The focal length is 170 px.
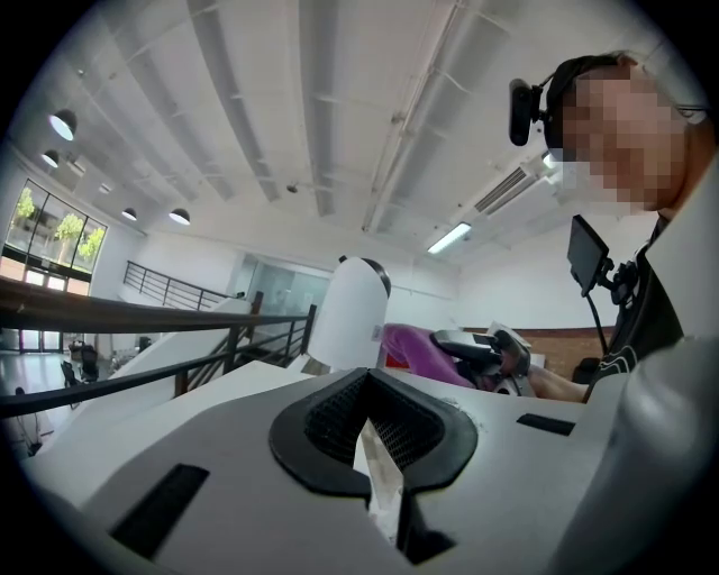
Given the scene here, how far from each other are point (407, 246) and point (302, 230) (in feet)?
9.920

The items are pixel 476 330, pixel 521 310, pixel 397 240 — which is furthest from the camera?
pixel 397 240

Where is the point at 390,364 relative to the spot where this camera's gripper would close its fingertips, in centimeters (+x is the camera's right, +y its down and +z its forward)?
(46.6, 152.9, 315.9)

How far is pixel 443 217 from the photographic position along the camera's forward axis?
3.400m

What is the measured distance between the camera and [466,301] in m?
4.333

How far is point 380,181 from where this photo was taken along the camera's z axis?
2.845 meters

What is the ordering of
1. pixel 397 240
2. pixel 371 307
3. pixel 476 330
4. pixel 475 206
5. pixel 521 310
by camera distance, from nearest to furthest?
pixel 371 307 → pixel 475 206 → pixel 521 310 → pixel 476 330 → pixel 397 240

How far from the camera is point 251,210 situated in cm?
431.6

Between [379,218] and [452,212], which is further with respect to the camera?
[379,218]

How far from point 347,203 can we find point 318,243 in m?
1.340

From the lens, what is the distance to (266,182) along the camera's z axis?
358.6 cm

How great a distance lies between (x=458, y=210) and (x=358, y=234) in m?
2.684

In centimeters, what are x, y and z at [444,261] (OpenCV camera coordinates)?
(232.9, -77.4, 486.0)

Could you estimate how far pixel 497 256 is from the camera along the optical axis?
137.07 inches

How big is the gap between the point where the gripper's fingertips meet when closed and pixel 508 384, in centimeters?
19.9

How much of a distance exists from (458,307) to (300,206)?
5.426 m

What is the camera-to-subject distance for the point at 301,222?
4.558 meters

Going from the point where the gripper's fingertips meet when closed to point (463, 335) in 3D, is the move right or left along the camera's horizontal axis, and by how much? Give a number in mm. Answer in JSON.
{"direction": "right", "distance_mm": 117}

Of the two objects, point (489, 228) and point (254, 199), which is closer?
point (489, 228)

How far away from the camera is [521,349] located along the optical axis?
0.181 m

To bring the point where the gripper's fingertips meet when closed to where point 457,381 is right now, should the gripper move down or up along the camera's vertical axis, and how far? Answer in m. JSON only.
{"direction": "down", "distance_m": 0.044}

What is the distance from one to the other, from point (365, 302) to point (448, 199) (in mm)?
3568

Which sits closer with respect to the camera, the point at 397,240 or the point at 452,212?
the point at 452,212

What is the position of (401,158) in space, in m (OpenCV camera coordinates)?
(0.517, -1.920, 2.180)

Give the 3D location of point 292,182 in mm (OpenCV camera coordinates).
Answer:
(-1282, -1803, 2539)

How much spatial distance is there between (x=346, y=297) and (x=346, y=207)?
4.475 meters

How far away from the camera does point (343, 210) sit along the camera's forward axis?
168.25 inches
